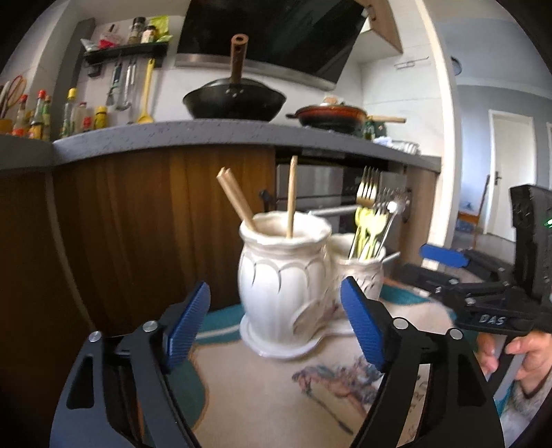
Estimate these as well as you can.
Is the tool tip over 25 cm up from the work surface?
No.
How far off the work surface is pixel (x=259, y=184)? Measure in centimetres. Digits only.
15.0
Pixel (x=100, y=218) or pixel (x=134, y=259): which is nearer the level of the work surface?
pixel (x=134, y=259)
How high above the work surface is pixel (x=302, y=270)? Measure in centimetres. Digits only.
12.3
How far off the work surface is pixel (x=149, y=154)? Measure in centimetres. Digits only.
22.4
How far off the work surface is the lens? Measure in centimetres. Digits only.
21.5
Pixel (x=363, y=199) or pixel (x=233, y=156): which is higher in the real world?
pixel (x=233, y=156)
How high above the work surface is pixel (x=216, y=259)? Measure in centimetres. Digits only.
0.0
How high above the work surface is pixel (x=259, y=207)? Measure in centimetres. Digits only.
10.0
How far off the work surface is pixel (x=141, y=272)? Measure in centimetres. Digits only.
0.0
